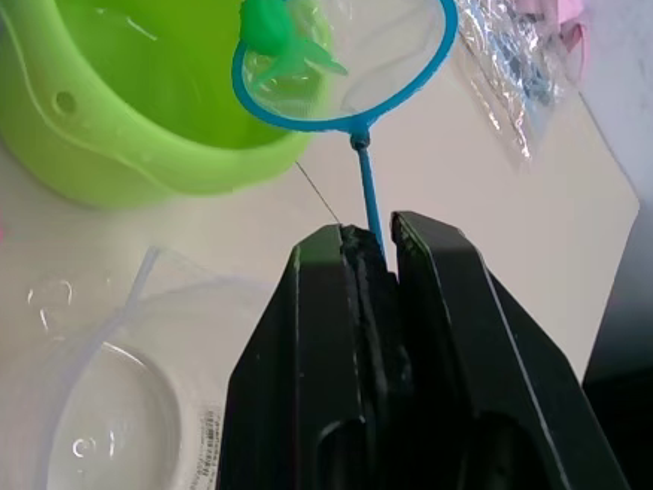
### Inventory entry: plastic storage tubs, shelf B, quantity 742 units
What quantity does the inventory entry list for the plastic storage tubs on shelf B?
The entry lists 742 units.

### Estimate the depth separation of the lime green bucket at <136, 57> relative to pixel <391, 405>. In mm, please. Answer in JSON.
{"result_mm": 188}

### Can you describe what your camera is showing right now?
A black gripper holds a blue-handled net with a green toy in it, above a pale table with a lime green tub, a clear plastic container and a clear plastic bag.

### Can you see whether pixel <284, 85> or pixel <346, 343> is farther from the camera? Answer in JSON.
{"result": "pixel <284, 85>"}

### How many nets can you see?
Just one

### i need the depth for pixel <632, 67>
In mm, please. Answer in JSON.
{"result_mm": 602}

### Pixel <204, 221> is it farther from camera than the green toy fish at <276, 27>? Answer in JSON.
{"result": true}

